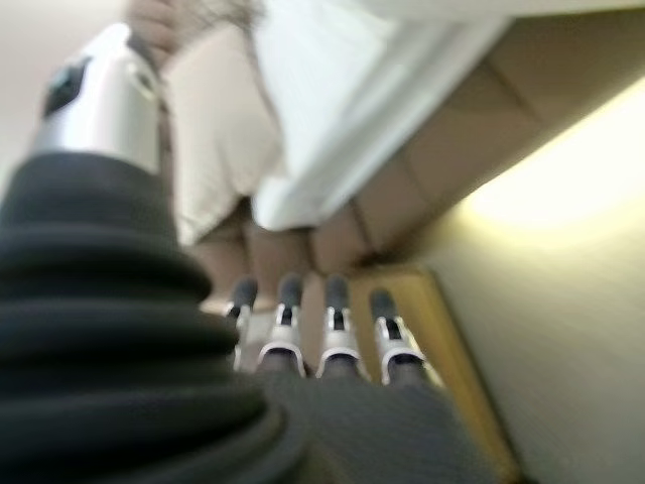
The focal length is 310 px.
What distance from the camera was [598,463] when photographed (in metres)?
0.531

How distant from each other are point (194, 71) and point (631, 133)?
41.03 inches

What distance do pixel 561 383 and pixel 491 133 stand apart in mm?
473

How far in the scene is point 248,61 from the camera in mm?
956

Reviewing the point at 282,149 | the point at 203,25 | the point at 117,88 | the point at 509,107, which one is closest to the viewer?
the point at 117,88

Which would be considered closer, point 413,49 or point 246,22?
point 413,49

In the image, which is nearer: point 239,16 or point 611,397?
point 611,397

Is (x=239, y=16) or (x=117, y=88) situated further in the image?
(x=239, y=16)

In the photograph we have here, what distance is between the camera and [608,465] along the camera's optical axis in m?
0.520

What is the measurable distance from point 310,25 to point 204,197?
499 mm

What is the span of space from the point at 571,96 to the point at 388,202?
0.333 meters

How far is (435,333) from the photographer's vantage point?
0.700m

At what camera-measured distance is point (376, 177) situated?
0.715 metres

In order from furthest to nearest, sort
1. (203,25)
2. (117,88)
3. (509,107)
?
(203,25), (509,107), (117,88)

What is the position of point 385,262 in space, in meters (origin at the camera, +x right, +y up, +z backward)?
(0.217, -0.101, -0.786)

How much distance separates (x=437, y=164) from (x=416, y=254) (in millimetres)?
317

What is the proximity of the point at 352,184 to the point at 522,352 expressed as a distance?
49.2 centimetres

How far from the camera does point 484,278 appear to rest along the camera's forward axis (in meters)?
0.704

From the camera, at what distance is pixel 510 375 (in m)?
0.659

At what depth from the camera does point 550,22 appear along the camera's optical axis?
0.434 m

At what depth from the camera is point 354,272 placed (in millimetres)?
730

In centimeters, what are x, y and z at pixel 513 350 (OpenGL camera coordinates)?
(43.8, -26.1, -65.4)

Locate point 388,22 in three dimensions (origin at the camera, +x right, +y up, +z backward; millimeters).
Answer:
(139, 307, -495)
